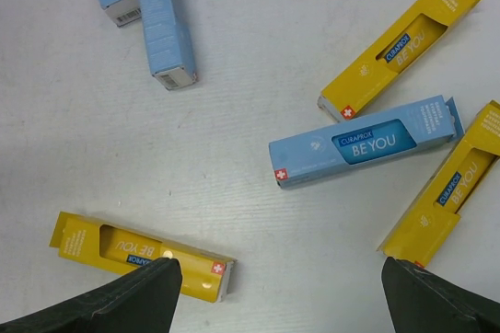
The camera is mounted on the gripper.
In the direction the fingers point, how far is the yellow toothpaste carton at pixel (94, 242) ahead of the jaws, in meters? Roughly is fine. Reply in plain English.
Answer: About 0.11 m.
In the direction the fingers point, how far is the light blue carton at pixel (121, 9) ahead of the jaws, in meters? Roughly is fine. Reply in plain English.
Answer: About 0.31 m.
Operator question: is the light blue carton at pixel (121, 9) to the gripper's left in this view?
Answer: yes
